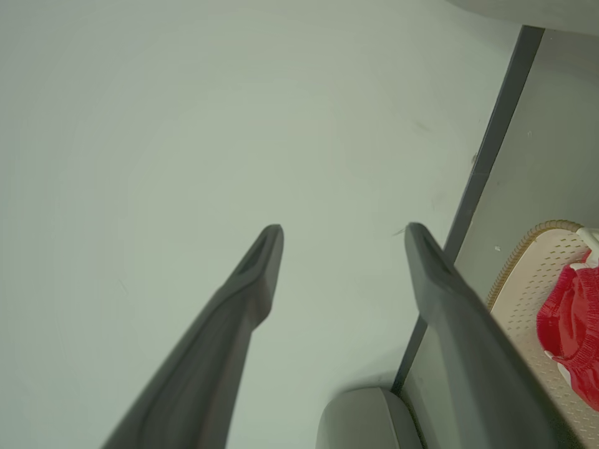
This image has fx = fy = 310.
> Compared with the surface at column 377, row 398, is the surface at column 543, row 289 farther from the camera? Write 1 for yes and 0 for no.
0
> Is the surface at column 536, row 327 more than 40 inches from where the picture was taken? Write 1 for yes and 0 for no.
0
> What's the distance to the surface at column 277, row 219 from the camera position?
Around 23.4 inches.
